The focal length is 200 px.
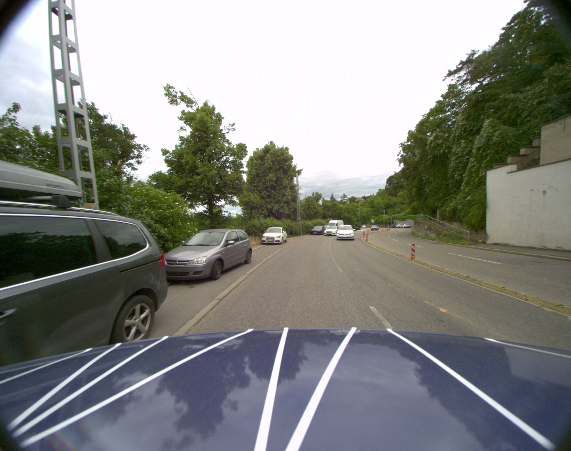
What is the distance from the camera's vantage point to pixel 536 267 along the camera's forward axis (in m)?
7.60

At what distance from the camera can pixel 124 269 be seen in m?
2.49

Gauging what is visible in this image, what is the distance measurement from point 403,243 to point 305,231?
16843 millimetres

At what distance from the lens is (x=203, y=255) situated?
5569mm

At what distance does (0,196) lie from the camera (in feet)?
5.87

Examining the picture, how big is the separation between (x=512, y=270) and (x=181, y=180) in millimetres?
17416

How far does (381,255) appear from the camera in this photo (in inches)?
425

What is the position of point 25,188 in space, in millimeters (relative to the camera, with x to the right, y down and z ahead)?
(-2650, -403, 2038)

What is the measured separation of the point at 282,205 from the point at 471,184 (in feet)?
66.1

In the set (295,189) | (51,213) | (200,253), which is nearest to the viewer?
(51,213)

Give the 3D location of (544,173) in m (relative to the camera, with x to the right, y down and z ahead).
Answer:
(13.55, -2.83, 10.55)

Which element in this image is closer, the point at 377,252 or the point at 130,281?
the point at 130,281

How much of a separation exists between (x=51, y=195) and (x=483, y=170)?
2500 cm

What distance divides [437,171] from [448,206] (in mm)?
4493

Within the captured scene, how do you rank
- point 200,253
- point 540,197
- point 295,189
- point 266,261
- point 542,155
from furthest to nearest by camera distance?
1. point 295,189
2. point 542,155
3. point 540,197
4. point 266,261
5. point 200,253

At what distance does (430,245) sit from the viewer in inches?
612

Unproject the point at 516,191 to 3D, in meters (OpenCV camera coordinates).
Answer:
(13.84, -2.20, 12.09)

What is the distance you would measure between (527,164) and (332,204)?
177 ft

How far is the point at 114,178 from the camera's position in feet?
17.6

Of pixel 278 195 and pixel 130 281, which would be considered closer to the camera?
pixel 130 281

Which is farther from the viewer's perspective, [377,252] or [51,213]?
[377,252]

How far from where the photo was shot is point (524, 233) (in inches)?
458

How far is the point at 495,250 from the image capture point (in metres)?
11.7
